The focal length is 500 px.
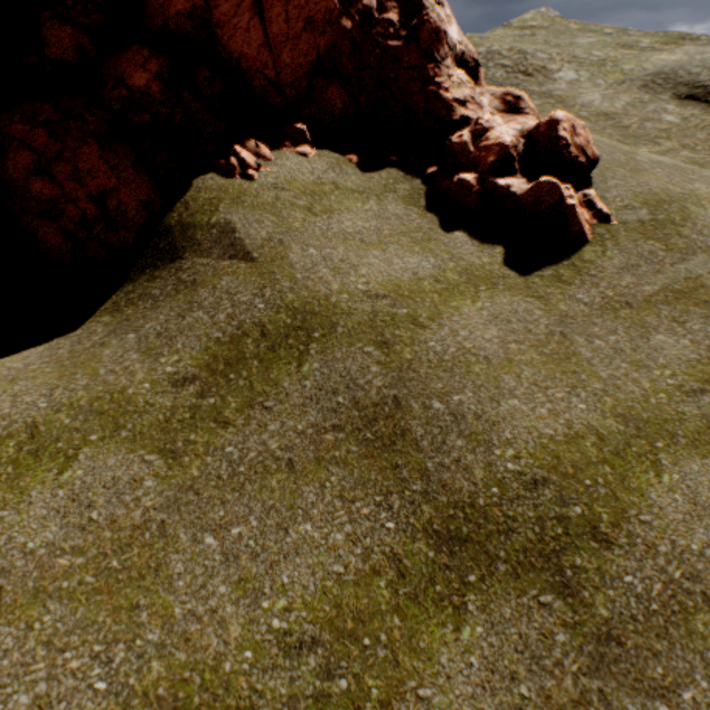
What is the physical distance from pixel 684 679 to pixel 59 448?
6.66 metres

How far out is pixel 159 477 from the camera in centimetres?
552

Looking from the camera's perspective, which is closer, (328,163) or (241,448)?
(241,448)

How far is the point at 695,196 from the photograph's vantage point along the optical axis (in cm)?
1080

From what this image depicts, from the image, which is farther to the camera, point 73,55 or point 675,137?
point 675,137

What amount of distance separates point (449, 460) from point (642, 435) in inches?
100

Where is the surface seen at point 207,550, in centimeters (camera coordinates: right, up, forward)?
(-154, -199, 516)

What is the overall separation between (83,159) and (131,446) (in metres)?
5.42

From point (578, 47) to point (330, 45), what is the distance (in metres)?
40.3

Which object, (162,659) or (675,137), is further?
(675,137)

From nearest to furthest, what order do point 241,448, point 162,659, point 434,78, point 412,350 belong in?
point 162,659
point 241,448
point 412,350
point 434,78

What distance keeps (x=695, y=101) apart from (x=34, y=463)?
109 ft

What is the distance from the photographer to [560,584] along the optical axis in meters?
5.34

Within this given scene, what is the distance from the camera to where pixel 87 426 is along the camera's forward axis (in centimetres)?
576

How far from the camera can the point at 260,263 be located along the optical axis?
7422 mm

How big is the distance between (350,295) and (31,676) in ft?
17.9

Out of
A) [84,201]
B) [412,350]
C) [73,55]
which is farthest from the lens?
[73,55]

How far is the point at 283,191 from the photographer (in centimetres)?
897

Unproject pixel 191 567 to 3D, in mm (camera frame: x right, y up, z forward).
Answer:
(-1654, -2112, 5033)

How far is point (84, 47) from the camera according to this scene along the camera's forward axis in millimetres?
8871

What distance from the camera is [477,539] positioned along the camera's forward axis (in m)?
5.55

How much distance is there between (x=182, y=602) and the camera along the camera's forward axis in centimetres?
484

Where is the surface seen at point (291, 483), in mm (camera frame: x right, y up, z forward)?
(-740, -1429, 5670)
